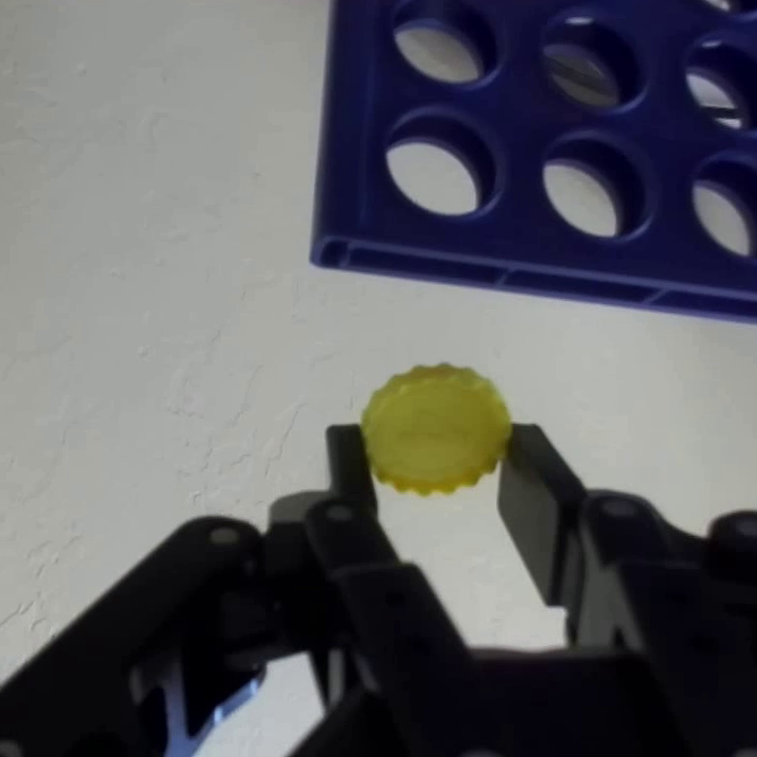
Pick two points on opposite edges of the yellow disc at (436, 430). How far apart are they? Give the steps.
Actual size: about 2.8 cm
Endpoints: (415, 368), (456, 488)
Size in pixels = sqrt((456 - 415)^2 + (488 - 368)^2) = 127 px
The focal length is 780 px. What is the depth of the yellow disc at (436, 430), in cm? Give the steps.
Distance from the camera = focal length * actual size / size in pixels = 780 * 2.8 / 127 = 17.2 cm
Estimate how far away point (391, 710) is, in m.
0.078
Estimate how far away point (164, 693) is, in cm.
9.6
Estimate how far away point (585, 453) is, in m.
0.544
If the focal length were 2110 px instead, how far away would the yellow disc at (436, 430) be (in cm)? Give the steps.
Distance from the camera = focal length * actual size / size in pixels = 2110 * 2.8 / 127 = 46.5 cm
